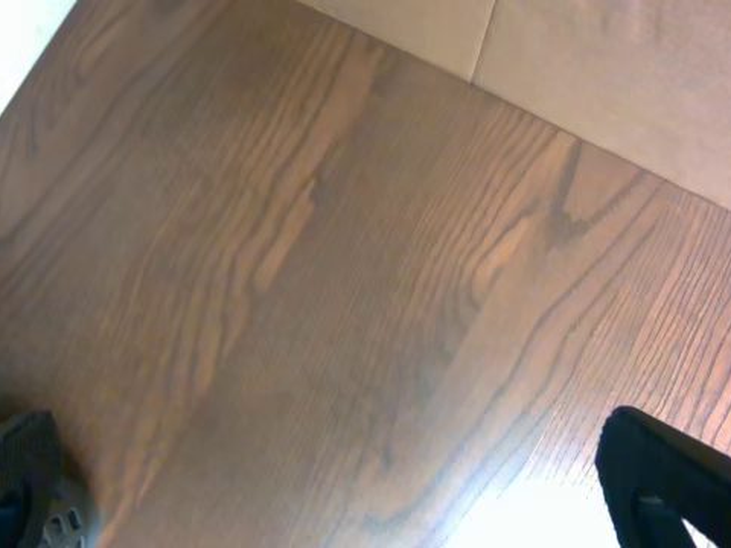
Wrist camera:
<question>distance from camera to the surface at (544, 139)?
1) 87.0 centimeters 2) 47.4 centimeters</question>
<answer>2) 47.4 centimeters</answer>
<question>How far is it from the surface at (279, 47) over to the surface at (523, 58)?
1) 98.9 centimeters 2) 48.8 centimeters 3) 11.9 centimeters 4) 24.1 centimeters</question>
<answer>4) 24.1 centimeters</answer>
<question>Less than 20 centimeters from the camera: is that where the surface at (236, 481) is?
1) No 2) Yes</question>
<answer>1) No</answer>
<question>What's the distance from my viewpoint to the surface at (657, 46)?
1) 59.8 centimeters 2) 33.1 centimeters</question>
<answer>2) 33.1 centimeters</answer>
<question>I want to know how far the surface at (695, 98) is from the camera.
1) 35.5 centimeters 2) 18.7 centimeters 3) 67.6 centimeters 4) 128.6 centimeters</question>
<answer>1) 35.5 centimeters</answer>
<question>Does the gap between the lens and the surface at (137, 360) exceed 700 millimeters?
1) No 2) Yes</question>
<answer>1) No</answer>
